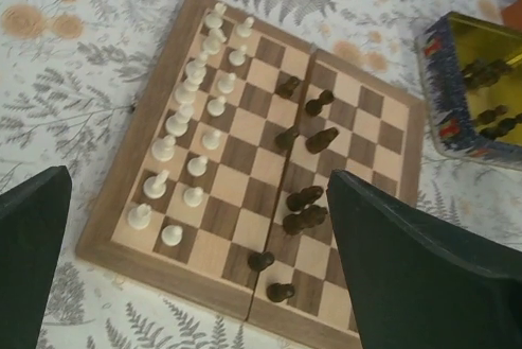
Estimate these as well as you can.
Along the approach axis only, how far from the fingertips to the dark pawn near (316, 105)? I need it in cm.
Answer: 21.8
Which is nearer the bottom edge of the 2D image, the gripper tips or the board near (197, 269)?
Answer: the board near (197, 269)
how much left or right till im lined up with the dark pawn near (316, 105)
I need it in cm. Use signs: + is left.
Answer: -10.8
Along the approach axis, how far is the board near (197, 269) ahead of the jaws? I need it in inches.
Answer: 2.3
